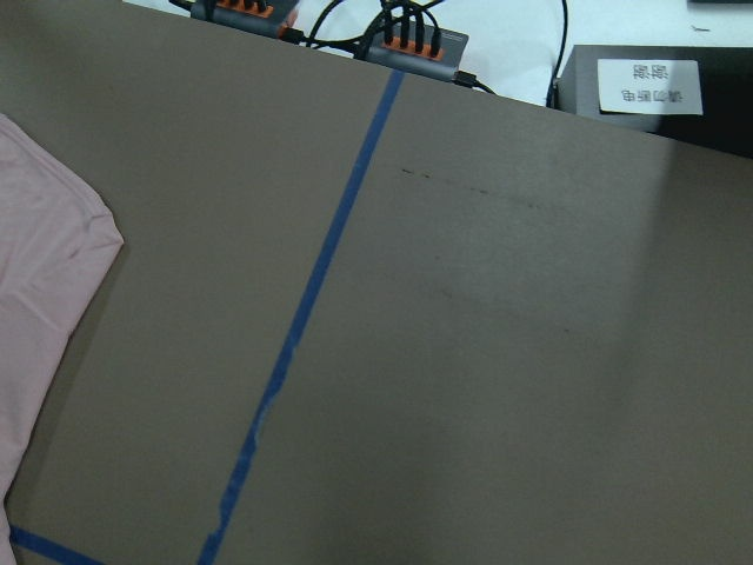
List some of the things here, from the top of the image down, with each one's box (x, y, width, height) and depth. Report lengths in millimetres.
black box: [555, 45, 198, 113], 426 mm
pink cloth: [0, 114, 122, 386], 402 mm

